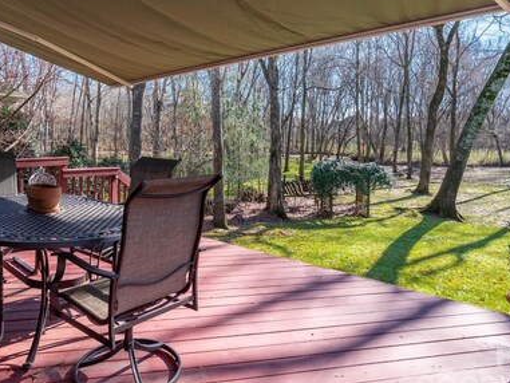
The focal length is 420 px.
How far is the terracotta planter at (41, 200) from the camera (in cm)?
264.8
